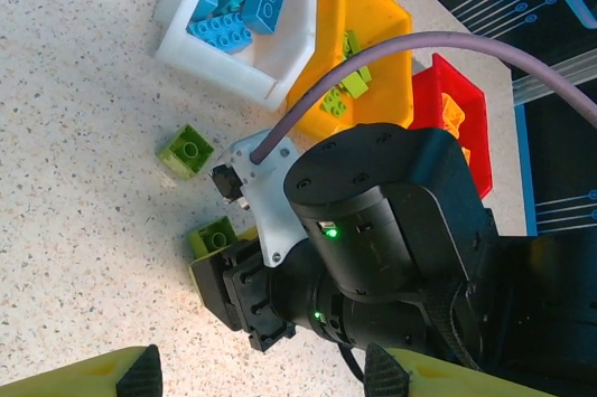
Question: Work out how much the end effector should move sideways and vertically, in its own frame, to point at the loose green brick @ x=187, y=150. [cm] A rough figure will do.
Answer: 6 cm to the left; 5 cm down

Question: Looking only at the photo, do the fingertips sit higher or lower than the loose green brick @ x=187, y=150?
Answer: lower

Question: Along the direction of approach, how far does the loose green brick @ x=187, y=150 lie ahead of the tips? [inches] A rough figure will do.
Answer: ~11 in

